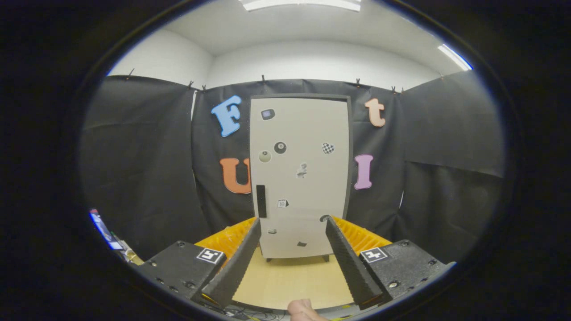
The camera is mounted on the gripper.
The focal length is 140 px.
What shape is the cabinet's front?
a tall rectangle
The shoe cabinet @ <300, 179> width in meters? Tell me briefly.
From the image, the width of the shoe cabinet @ <300, 179> is estimated at 0.362 m.
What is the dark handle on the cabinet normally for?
pulling the door open
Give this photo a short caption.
Gripper facing a pale cabinet amid colorful letters
